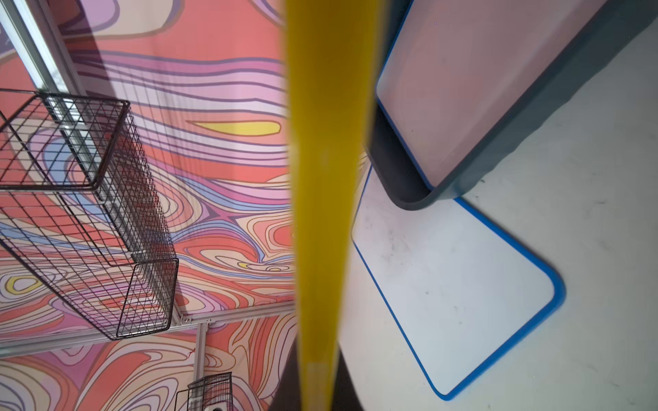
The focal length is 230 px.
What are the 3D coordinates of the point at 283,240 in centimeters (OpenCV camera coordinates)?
(-9.9, 9.4, 65.4)

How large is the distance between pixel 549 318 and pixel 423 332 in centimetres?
16.0

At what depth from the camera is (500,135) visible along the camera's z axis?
171 mm

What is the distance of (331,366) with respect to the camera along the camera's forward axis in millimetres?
69

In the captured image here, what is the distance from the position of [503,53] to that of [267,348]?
38.19 inches

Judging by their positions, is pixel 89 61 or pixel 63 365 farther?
pixel 63 365

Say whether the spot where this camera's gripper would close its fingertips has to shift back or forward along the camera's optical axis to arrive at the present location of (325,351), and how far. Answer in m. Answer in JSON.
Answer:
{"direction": "back", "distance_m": 0.021}

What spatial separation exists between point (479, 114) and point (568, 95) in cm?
5.5

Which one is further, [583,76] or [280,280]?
[280,280]

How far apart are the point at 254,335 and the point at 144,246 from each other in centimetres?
55.7

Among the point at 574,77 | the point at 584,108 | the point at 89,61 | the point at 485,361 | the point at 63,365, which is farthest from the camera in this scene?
the point at 63,365

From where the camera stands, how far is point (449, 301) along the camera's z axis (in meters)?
0.29

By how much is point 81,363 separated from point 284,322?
0.64 m

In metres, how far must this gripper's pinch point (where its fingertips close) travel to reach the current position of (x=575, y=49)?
0.20

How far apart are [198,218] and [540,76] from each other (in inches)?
22.62

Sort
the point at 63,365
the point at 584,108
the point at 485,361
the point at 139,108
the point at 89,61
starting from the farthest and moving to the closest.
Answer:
the point at 63,365
the point at 139,108
the point at 89,61
the point at 485,361
the point at 584,108

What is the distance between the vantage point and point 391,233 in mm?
394

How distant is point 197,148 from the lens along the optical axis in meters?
0.41

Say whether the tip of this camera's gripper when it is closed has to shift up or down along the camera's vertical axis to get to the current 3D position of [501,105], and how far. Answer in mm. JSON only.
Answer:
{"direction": "up", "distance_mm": 127}

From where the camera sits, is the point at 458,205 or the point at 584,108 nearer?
the point at 584,108

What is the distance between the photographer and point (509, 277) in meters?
0.22

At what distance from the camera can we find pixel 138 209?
449 mm

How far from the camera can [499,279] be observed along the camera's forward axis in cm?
23.1

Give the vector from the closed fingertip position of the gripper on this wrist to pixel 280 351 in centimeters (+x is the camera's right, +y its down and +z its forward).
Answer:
(-13.9, 46.0, 76.7)

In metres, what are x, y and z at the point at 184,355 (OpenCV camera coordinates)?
(-0.456, 0.477, 0.786)

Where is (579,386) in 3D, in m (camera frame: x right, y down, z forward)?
(0.203, 0.131, 0.179)

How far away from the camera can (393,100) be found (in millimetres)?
316
